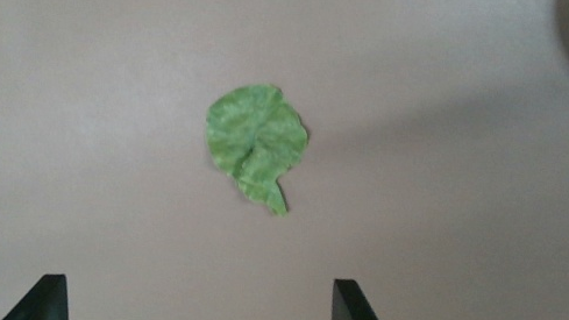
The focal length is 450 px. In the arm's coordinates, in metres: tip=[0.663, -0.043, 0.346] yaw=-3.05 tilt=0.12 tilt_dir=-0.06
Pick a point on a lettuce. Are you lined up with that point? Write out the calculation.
Lettuce: at (255, 143)
Where the gripper would land: (256, 165)
Offset right in the image ≈ -0.002 m
Offset up in the image ≈ 0.023 m
Image right, in the arm's axes = (cos(yaw), sin(yaw)) = (cos(-3.05), sin(-3.05)) = (-0.996, -0.091)
Image up, in the arm's axes = (-sin(yaw), cos(yaw)) = (0.091, -0.996)
Move = offset right * image right + offset up * image up = -0.002 * (-0.996, -0.091) + 0.023 * (0.091, -0.996) = (0.004, -0.023) m
Target = tip + move = (0.663, -0.043) + (0.004, -0.023) = (0.667, -0.066) m
Length of the move = sqrt(0.004^2 + (-0.023)^2) = 0.023 m
Lined up (within 0.02 m)? 0.023 >= 0.02, so no
